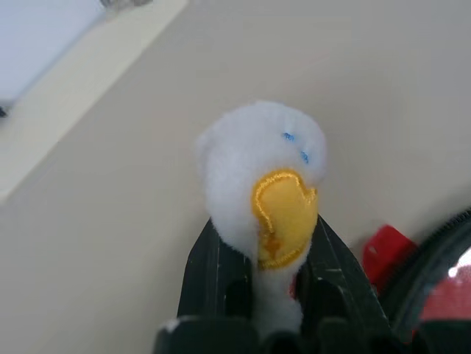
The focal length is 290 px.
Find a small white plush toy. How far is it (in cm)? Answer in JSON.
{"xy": [262, 154], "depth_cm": 6.6}
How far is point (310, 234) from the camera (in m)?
0.067
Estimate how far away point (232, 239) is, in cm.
6.5
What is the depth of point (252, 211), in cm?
6.3
